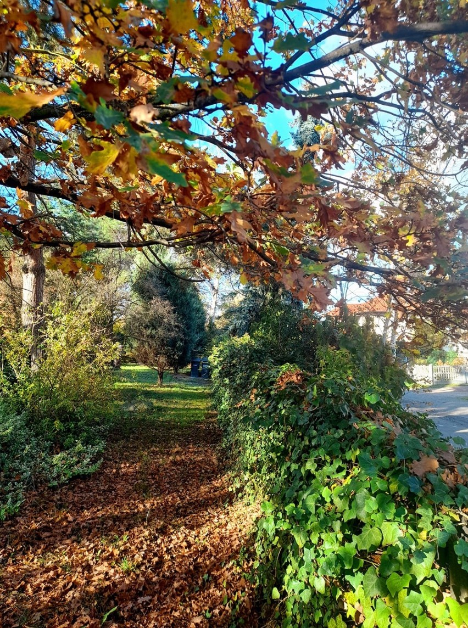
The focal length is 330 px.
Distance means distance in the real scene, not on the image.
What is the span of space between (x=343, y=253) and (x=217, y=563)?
3167mm

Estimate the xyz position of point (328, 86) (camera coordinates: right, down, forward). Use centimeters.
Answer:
(29, -71, 105)

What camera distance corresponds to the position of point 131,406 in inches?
355

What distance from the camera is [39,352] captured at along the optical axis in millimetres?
6352

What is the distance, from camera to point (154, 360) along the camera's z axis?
13.9m

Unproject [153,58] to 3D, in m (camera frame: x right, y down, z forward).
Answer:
(-0.46, -1.45, 1.90)

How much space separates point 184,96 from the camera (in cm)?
112

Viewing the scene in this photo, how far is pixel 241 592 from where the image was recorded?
2.83 meters

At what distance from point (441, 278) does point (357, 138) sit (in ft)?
3.29

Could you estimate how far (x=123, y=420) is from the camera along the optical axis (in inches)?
321

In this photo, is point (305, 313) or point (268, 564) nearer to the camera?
point (268, 564)

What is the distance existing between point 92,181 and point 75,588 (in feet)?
11.0

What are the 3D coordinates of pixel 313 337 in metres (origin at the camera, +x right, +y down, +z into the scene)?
(1.55, 0.47, 6.54)

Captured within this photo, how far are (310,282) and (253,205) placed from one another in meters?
0.45

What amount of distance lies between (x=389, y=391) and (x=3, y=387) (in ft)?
18.6

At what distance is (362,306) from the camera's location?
5.95 metres

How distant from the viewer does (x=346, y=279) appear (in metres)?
2.46

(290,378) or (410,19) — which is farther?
(290,378)

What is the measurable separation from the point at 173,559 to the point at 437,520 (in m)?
2.94

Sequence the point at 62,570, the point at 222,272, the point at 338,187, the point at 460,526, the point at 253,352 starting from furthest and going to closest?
1. the point at 253,352
2. the point at 222,272
3. the point at 62,570
4. the point at 338,187
5. the point at 460,526

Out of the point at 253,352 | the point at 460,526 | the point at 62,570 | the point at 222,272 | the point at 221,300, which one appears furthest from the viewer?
the point at 221,300

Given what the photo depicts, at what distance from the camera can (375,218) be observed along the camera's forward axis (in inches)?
87.4

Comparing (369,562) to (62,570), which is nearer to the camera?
(369,562)
